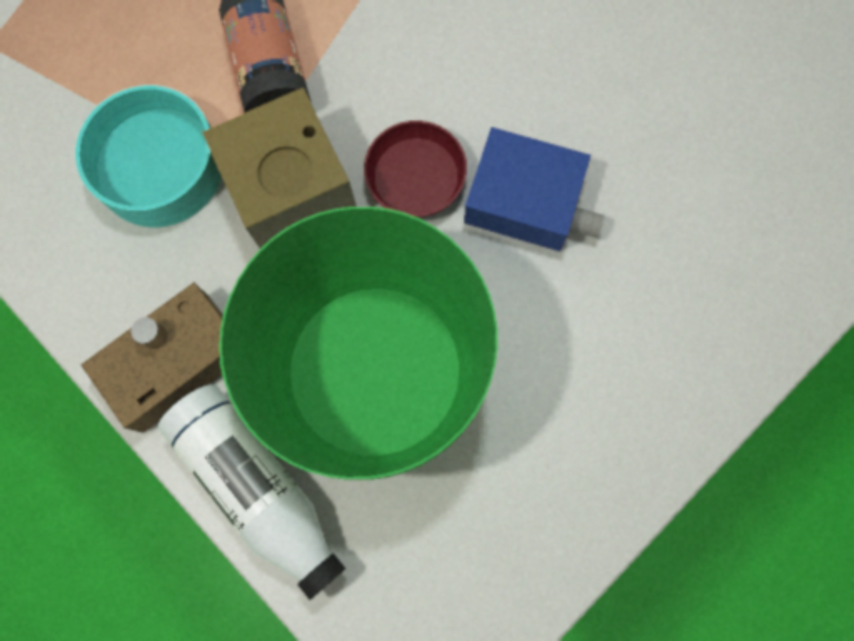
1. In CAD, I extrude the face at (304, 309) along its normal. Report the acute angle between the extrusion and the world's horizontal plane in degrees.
21
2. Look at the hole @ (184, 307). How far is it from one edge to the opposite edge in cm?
0.9
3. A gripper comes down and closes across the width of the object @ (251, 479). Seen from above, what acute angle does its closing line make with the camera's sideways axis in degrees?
36
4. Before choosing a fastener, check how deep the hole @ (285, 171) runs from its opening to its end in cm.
0.4
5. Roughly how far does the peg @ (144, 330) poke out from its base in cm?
2.0
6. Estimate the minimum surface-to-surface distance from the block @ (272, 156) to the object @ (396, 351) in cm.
3.6
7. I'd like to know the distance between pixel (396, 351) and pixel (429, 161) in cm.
14.9
